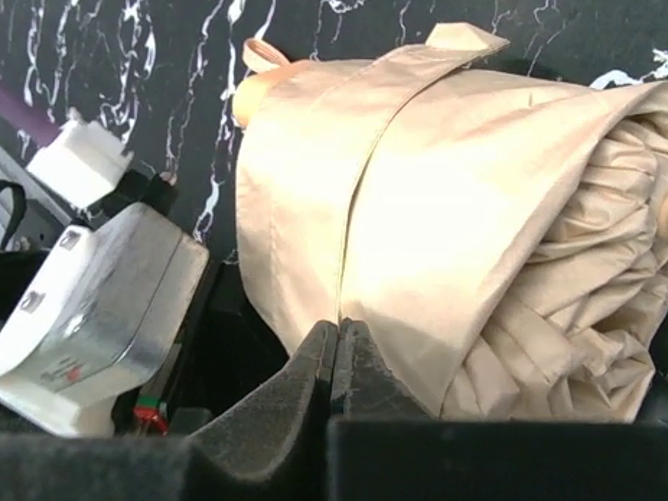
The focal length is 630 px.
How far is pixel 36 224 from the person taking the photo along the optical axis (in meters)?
0.518

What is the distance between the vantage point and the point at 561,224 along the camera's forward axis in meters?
0.149

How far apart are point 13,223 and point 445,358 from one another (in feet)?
1.619

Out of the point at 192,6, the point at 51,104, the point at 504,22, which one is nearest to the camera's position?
the point at 504,22

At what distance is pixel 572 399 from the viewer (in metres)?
0.159

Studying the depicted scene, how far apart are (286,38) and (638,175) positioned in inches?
8.79

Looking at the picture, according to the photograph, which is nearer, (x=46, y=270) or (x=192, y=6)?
(x=46, y=270)

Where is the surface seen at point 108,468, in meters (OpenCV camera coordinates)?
(-0.012, 0.011, 0.033)

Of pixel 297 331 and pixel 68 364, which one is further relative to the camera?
pixel 297 331

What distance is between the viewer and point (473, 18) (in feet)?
0.824

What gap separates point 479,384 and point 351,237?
48mm

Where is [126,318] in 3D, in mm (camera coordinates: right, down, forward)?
(-49, 16, 152)

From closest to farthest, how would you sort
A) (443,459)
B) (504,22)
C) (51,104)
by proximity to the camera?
(443,459), (504,22), (51,104)

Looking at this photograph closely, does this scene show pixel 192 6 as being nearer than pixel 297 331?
No

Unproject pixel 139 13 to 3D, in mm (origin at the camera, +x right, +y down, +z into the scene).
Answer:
(-127, -155, 418)

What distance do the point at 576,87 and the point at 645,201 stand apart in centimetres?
3.5

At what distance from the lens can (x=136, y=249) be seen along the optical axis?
0.514 ft

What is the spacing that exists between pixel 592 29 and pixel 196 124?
23.5 cm

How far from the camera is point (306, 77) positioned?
206 mm

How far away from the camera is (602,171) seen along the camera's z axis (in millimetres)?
147

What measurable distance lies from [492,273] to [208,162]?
0.263 m

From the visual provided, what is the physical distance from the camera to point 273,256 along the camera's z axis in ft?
0.608

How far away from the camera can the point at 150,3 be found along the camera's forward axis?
0.409m
